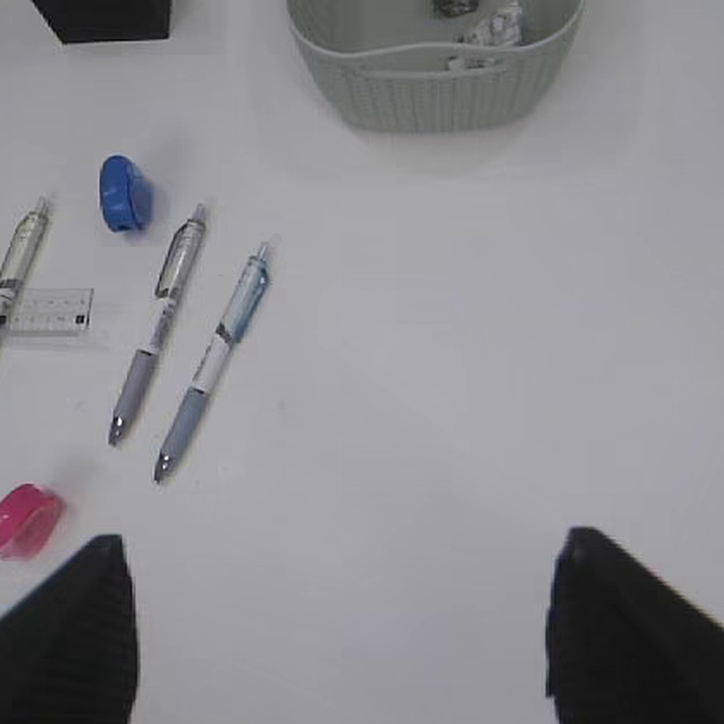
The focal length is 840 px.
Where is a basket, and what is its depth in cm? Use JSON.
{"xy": [378, 55], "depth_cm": 40.7}
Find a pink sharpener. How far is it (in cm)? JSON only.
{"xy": [19, 527], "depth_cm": 43.8}
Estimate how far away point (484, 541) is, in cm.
43.7
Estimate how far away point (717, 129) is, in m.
0.477
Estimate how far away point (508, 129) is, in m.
0.493
